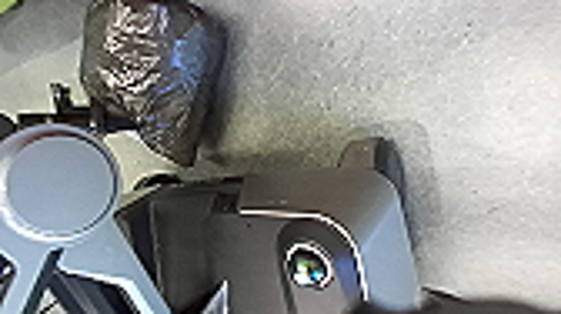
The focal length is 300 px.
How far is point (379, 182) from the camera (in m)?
0.368
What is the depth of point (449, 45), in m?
0.434
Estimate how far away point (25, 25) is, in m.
1.033
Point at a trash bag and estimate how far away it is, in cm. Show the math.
Position in the image: (155, 41)
Edge pixels: (86, 55), (208, 90)
Apparent span = sqrt((208 - 86)**2 + (90 - 55)**2) = 127 px
True span ~ 22.8 cm
Distance = focal length * true span / apparent span = 300 * 22.8 / 127 = 53.9 cm
